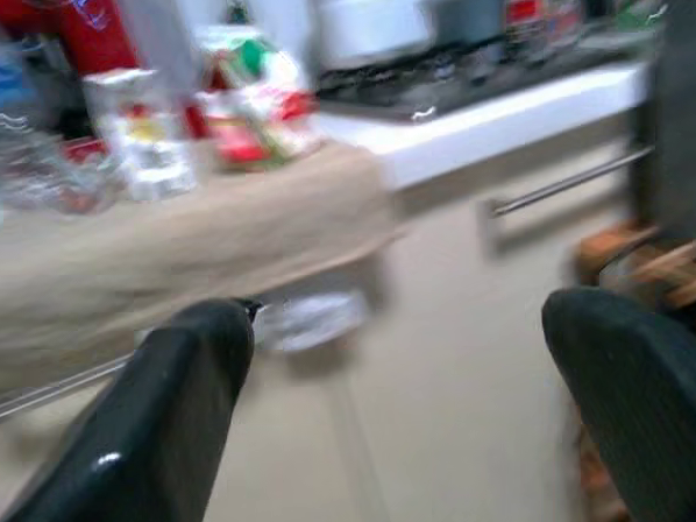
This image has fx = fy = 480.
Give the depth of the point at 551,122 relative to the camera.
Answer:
Approximately 0.419 m.
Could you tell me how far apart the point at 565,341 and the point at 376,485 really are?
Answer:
Approximately 0.471 m.
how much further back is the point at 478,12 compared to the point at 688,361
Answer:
Approximately 0.650 m.
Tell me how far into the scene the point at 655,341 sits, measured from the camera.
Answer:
Approximately 0.068 m.
